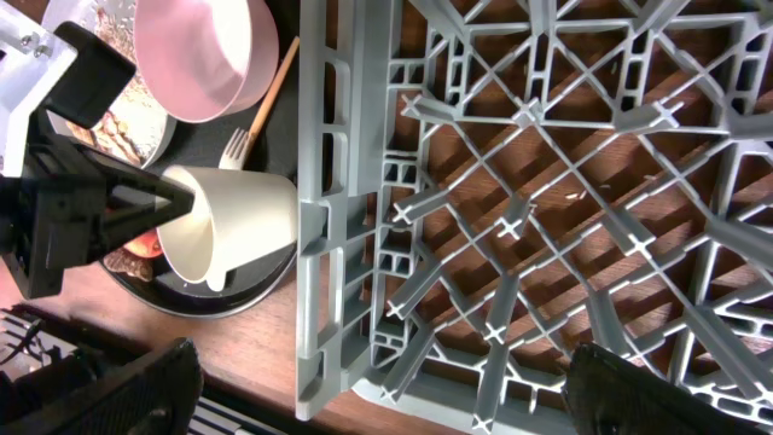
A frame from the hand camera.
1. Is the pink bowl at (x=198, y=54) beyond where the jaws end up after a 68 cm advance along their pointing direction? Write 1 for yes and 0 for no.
0
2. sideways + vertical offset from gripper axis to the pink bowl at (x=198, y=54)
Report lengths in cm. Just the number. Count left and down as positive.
[+16.3, -5.9]
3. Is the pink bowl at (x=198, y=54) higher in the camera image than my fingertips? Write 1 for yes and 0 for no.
1
